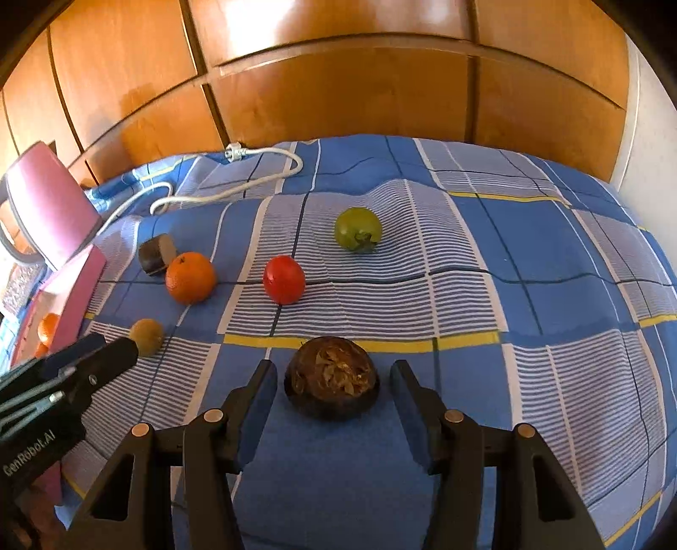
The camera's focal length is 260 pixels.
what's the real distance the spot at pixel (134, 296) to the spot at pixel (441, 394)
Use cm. Close to 25.1 cm.
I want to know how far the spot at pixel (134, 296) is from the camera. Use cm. Estimated at 18.9 cm.
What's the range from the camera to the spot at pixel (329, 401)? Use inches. Depth: 4.0 in.
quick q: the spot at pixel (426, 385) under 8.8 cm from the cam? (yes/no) no
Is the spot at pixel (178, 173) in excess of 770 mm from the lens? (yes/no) no
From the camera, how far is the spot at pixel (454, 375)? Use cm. Somewhere near 11.6 cm.
